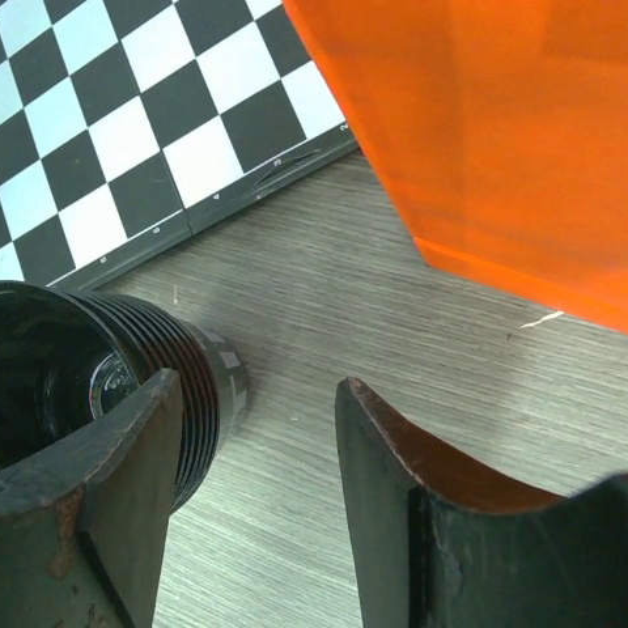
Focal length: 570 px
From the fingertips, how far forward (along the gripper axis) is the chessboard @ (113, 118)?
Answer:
20.1 cm.
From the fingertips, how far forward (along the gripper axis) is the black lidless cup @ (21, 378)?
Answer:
3.0 cm.
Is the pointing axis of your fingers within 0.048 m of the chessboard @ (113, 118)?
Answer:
No.
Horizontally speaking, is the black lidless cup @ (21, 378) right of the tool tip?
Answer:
No.
